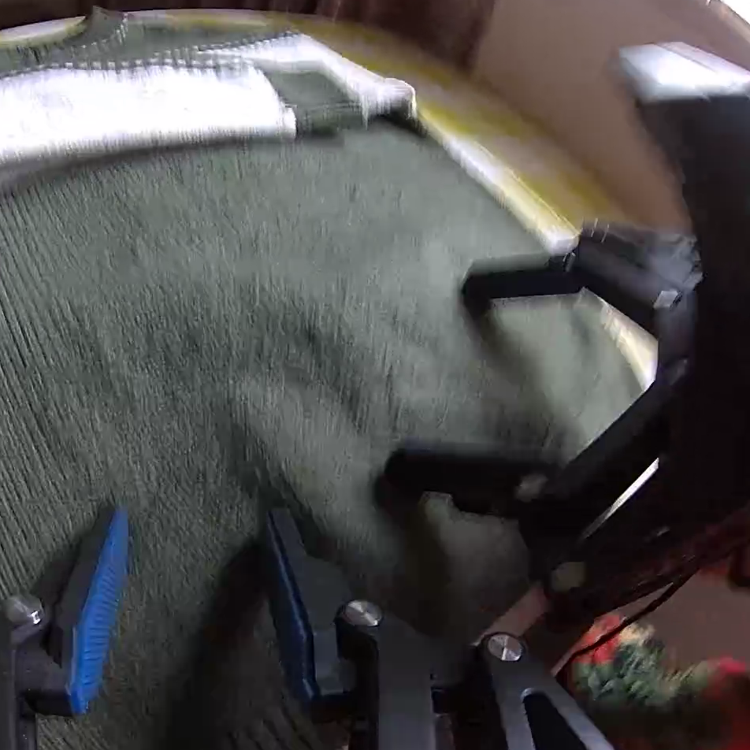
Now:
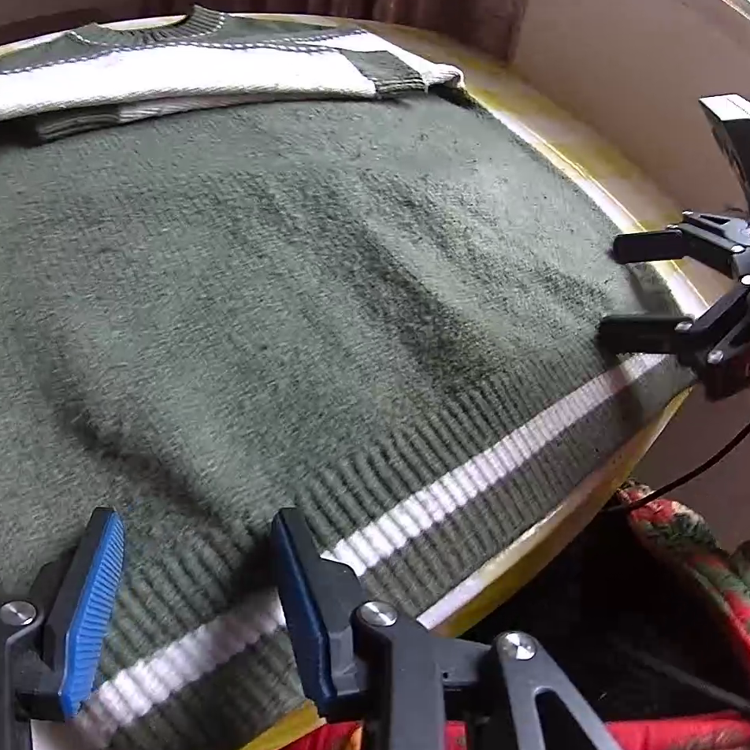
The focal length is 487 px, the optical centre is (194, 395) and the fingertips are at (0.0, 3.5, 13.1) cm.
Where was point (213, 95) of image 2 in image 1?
[66, 157]
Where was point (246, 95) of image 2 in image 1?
[112, 152]
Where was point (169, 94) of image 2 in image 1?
[4, 165]
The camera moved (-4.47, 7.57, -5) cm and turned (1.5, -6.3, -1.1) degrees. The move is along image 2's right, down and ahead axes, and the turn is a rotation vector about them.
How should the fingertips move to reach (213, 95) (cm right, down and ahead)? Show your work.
Match in image 1: (66, 157)
Lens distortion: too large to triangulate
Depth: about 25.5 cm
Right of the camera: about 1.2 cm
Down from the camera: about -18.2 cm
Offset = (right, down, depth) - fingertips = (1.2, -18.2, 25.5) - (0.0, 3.5, 13.1) = (1.2, -21.7, 12.4) cm
Between the fingers? no
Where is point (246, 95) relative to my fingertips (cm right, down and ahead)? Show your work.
Match in image 1: (112, 152)
Lens distortion: too large to triangulate
Depth: about 25.9 cm
Right of the camera: about 3.3 cm
Down from the camera: about -18.6 cm
Offset = (right, down, depth) - fingertips = (3.3, -18.6, 25.9) - (0.0, 3.5, 13.1) = (3.3, -22.1, 12.8) cm
Between the fingers? no
